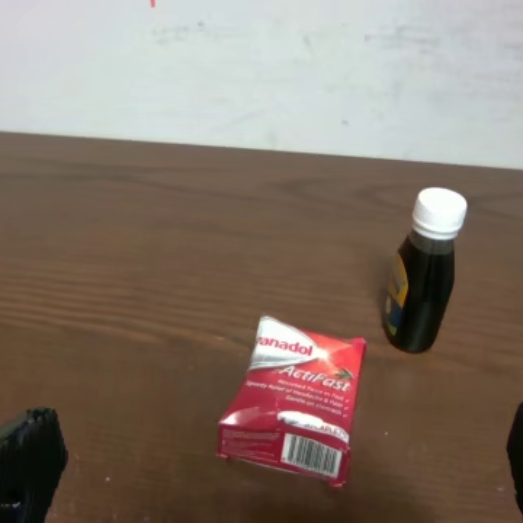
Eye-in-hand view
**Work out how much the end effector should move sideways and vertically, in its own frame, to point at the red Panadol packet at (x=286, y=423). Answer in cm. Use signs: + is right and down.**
[0.7, 10.7]

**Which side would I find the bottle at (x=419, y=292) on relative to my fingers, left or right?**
right

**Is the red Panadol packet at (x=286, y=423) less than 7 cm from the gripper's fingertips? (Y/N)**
N

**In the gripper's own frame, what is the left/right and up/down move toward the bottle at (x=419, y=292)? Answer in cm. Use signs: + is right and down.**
[9.1, 7.5]

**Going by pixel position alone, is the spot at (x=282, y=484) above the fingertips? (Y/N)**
N

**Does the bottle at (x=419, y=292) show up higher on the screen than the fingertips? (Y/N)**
Y

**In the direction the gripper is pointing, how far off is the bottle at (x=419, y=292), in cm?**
18.7

